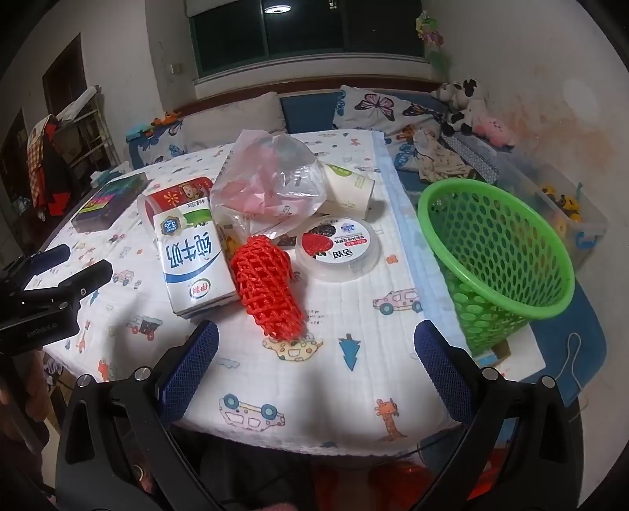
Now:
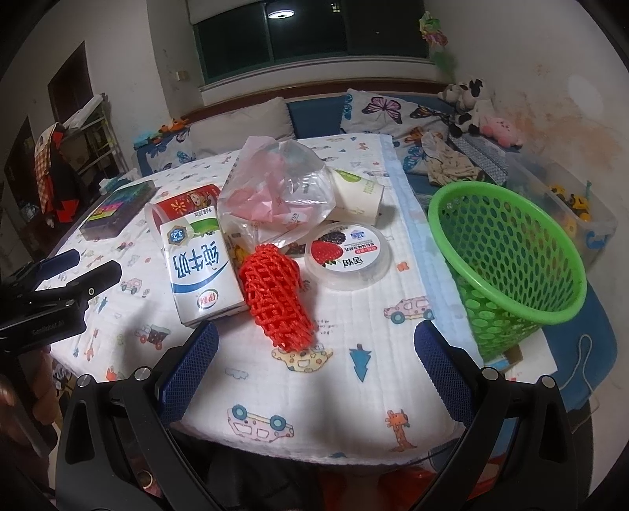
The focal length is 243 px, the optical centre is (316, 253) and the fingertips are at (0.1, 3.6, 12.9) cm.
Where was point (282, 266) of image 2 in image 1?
[273, 257]
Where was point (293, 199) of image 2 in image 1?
[285, 191]
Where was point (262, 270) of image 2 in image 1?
[254, 260]
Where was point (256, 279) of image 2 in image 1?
[248, 269]
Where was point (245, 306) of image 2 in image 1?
[236, 295]
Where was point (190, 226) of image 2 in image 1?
[183, 217]
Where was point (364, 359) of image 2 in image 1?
[353, 348]
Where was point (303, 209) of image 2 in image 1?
[295, 202]
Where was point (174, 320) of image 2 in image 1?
[166, 310]
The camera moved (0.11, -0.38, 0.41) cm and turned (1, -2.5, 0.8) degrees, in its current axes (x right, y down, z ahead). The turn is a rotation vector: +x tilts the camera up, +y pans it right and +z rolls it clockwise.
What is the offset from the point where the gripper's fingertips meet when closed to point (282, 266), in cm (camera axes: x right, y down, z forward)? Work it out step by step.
Match in image 1: (273, 257)
Lens distortion: small
Corrected for the turn = (273, 257) rotated by (-1, 2.5, -0.8) degrees = (284, 262)
Parallax in y = 262 - 266 = -4 px, too small to triangulate
Depth by eye ≈ 20.2 cm
Right of the camera = (x - centre x) * depth / focal length = (282 - 316) * 20.2 / 243 = -2.8 cm
Down from the camera = (y - centre y) * depth / focal length = (266 - 253) * 20.2 / 243 = 1.1 cm
Offset = (right, down, depth) - fingertips = (-2.8, 1.1, 20.2) - (0.1, 3.6, 12.9) = (-2.9, -2.5, 7.3) cm
Between the fingers? no
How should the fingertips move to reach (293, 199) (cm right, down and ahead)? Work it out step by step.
Match in image 1: (285, 191)
Lens distortion: small
Corrected for the turn = (285, 191) rotated by (-1, 2.5, -0.8) degrees = (295, 196)
Parallax in y = 196 - 199 = -3 px, too small to triangulate
Depth by eye ≈ 24.9 cm
Right of the camera ≈ -2.4 cm
Down from the camera ≈ -5.7 cm
Offset = (right, down, depth) - fingertips = (-2.4, -5.7, 24.9) - (0.1, 3.6, 12.9) = (-2.5, -9.3, 12.0) cm
Between the fingers? no
